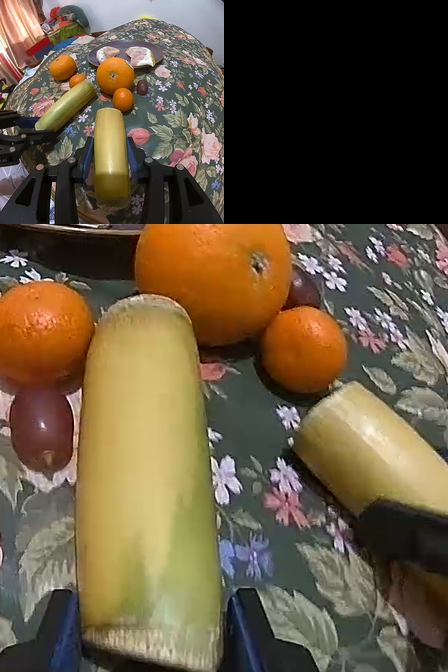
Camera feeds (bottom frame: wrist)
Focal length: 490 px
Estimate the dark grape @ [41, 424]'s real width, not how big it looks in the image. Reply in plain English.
1.9cm, roughly.
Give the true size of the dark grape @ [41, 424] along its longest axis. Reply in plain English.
About 2.6cm.
